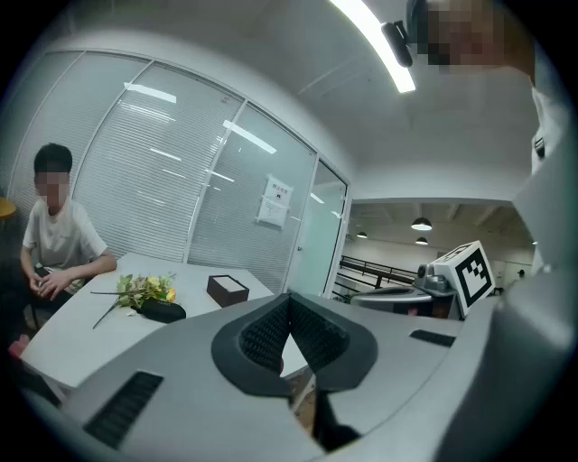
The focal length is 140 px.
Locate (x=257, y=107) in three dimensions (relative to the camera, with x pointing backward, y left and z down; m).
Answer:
(-1.129, 0.310, -1.260)

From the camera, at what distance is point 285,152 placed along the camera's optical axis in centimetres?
142.0

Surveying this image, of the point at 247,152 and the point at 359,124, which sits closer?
the point at 247,152

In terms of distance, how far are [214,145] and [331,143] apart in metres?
1.801

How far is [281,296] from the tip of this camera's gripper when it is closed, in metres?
0.015

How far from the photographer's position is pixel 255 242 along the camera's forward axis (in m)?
1.293

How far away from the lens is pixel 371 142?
6.722ft

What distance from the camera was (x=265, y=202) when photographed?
4.334 ft

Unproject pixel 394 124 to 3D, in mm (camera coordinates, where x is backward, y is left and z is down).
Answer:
(-1531, -1715, -1665)

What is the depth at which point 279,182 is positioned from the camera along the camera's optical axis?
1.398m

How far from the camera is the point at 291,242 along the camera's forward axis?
5.203 feet

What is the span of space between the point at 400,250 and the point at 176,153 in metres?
4.442

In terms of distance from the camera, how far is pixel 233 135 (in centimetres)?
105.3

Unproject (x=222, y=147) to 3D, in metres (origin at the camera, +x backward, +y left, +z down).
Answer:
(-1.008, 0.559, -0.697)

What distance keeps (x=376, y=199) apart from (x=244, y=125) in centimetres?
235.2

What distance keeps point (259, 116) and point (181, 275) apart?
1583mm

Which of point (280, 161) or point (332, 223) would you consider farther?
point (332, 223)

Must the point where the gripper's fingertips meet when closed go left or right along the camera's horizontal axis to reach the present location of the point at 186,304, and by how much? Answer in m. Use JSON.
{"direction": "left", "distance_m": 0.445}

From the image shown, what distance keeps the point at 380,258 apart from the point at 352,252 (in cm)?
79.6

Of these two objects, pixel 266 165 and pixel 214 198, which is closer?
pixel 214 198

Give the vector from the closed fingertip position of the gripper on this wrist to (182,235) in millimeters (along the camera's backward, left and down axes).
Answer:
(-780, 807, 7)

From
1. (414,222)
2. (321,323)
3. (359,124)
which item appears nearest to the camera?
(321,323)

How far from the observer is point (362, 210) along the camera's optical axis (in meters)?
3.564

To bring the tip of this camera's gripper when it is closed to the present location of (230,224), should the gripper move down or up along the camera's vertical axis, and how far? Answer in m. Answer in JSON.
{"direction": "up", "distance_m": 0.087}

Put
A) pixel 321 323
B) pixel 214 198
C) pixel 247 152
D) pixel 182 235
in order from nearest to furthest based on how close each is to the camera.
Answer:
pixel 321 323 → pixel 182 235 → pixel 214 198 → pixel 247 152

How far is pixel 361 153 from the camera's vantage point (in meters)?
2.499

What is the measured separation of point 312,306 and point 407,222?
4224mm
